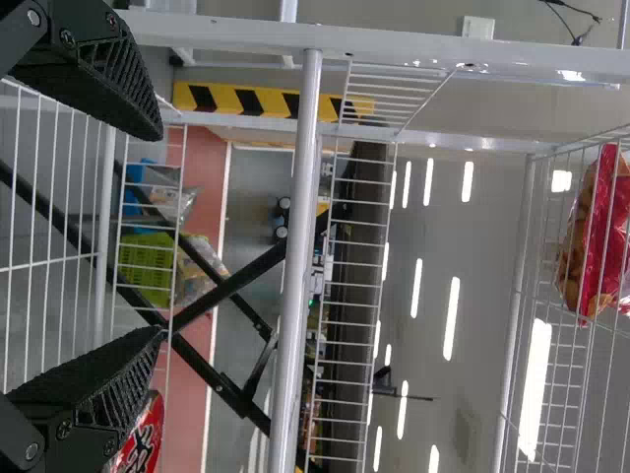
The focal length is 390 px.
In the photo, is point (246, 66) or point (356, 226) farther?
point (246, 66)

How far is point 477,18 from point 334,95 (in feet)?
1.99

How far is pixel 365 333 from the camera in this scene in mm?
509

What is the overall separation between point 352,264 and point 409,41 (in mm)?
308

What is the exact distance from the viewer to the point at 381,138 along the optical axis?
489 mm

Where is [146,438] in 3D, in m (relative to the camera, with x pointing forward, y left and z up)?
(0.440, 0.193, -0.236)

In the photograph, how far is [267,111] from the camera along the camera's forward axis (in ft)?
5.00

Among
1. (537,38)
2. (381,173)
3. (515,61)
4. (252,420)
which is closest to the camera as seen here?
(515,61)

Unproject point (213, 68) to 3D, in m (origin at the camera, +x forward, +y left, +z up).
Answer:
(1.510, 0.397, 0.645)

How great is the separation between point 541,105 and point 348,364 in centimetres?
142.4

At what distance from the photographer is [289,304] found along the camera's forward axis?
0.25 m

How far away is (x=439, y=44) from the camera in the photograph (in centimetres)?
23.1

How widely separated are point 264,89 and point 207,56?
253 millimetres

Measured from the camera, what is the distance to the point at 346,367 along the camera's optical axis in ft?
1.68

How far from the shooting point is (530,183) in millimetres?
496

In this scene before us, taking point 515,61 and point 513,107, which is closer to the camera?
point 515,61

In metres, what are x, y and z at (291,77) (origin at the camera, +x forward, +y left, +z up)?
(1.502, 0.087, 0.605)

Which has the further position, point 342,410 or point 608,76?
point 342,410

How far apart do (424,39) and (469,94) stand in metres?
1.41

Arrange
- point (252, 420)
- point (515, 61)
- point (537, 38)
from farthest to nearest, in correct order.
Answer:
point (537, 38), point (252, 420), point (515, 61)

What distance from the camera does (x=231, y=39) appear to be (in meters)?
0.23

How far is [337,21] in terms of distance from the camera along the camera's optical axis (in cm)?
147.8

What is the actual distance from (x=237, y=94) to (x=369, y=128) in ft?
3.82
